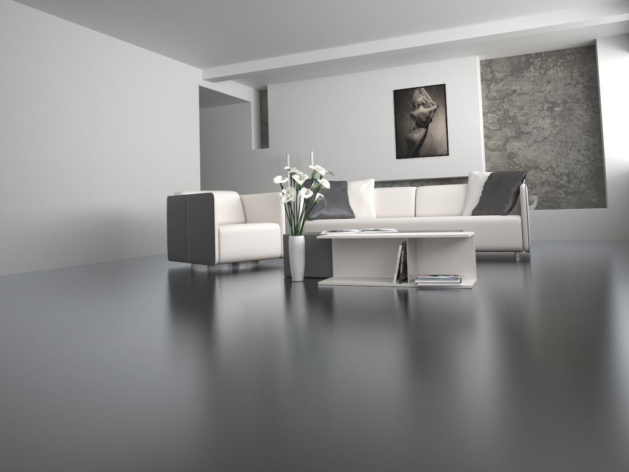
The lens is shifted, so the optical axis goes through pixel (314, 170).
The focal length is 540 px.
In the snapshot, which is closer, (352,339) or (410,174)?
(352,339)

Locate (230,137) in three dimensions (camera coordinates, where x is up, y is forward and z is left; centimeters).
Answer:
(56, 894, 140)

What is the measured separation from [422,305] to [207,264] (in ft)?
7.78

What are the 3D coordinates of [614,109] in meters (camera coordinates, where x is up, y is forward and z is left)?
(0.76, 6.63, -3.68)

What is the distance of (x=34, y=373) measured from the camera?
171 cm

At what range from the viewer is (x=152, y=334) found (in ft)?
7.32

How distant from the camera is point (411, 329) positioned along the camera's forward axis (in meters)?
2.17

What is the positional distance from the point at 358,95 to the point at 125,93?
336cm

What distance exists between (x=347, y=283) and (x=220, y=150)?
19.4ft

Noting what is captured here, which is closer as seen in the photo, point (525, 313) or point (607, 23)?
point (525, 313)

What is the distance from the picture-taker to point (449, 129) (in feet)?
24.5

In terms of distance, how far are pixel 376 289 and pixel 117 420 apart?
211 cm

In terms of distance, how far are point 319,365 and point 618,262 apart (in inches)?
136

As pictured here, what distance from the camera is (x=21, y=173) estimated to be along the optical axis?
16.3 ft

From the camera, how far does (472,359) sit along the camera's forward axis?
1723 millimetres

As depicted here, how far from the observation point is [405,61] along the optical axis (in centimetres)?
754

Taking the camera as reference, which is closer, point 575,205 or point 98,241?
point 98,241

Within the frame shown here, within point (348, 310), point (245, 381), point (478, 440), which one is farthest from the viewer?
point (348, 310)

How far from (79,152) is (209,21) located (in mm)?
1911

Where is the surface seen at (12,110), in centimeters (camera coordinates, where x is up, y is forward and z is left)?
(55, 493, 275)

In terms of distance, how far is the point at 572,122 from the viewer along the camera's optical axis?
7.08m

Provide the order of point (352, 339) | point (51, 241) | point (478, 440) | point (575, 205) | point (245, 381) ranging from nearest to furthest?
point (478, 440)
point (245, 381)
point (352, 339)
point (51, 241)
point (575, 205)

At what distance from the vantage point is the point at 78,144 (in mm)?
5589
